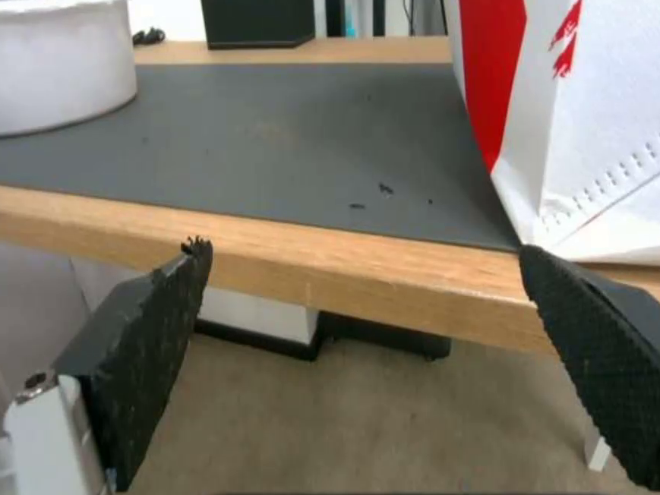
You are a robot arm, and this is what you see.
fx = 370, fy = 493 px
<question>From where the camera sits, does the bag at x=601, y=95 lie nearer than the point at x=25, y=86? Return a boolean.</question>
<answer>True</answer>
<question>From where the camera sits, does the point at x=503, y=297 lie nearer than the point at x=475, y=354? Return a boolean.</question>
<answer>True</answer>
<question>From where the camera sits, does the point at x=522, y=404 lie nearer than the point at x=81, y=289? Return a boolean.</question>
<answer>True</answer>
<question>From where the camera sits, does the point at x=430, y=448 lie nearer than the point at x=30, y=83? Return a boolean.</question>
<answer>False</answer>
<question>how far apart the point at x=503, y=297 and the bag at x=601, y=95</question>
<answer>80 mm.</answer>
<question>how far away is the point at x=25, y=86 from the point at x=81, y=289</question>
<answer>1145 mm.</answer>
